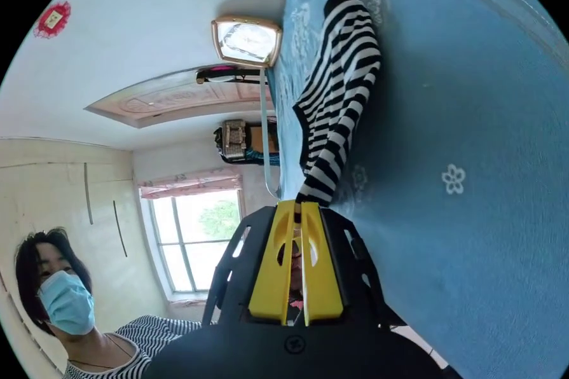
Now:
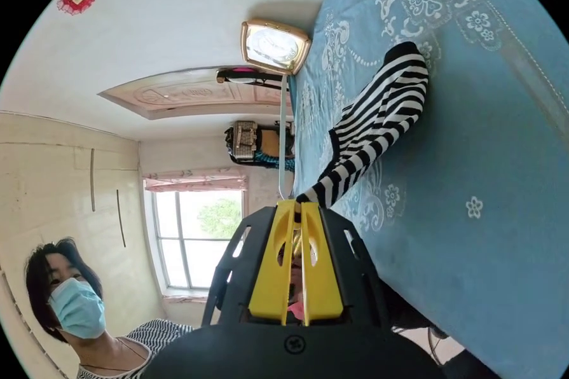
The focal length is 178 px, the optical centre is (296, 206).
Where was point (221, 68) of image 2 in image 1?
[199, 69]
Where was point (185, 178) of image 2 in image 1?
[179, 182]
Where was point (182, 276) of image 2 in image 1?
[186, 280]
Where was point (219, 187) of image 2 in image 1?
[214, 188]
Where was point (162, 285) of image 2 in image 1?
[167, 291]
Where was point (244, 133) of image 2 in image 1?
[233, 132]
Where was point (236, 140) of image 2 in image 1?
[225, 140]
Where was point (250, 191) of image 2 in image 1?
[245, 189]
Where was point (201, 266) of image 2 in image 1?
[204, 268]
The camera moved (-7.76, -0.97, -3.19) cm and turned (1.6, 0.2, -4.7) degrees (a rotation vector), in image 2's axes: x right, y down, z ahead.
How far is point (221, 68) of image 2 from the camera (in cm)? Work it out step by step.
Same point in image 1: (199, 69)
Lens distortion: too large to triangulate
Estimated depth ≈ 110.1 cm
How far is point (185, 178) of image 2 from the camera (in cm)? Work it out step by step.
Same point in image 1: (179, 182)
Lens distortion: too large to triangulate
Estimated depth ≈ 306.1 cm
